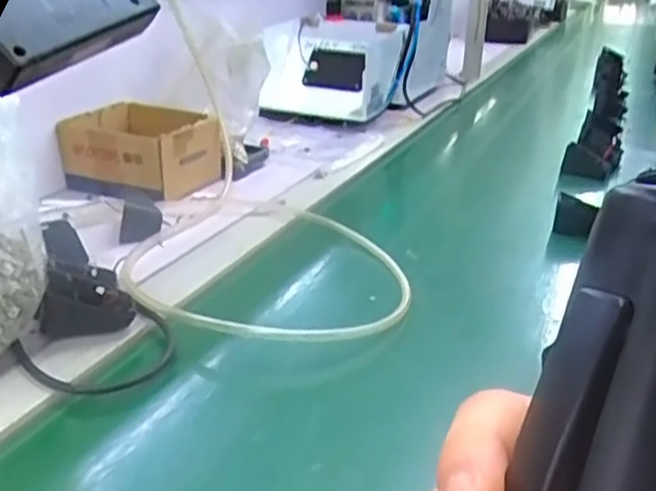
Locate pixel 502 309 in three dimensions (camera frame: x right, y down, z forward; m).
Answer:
(0.157, 0.058, 0.613)

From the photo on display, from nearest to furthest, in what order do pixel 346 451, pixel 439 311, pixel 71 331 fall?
pixel 346 451
pixel 71 331
pixel 439 311

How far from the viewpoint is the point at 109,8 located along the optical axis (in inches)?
15.70

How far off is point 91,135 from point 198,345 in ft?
1.169

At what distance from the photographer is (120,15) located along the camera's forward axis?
1.327 ft

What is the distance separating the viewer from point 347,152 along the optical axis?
0.964 m

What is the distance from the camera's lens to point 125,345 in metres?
0.532

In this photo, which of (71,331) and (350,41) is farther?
(350,41)

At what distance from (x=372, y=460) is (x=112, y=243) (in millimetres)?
374

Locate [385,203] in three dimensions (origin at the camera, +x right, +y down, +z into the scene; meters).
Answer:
(0.094, -0.067, 1.105)

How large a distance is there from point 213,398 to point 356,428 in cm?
9.9

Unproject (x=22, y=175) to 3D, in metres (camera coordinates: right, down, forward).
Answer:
(-0.199, -0.046, 0.458)

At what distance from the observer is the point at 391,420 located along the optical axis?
1.548 feet

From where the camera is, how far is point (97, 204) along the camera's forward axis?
0.757m

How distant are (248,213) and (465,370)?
1.011 ft

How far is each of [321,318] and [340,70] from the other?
25.30 inches

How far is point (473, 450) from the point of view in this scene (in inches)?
6.08

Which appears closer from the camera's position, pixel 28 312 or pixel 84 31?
pixel 84 31

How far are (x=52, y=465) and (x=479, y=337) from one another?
0.345m

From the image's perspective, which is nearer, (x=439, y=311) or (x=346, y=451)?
(x=346, y=451)

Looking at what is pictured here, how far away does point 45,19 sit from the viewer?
14.40 inches

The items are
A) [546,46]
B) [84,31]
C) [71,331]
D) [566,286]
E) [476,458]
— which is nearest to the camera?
[476,458]

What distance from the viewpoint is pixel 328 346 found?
51.2 centimetres
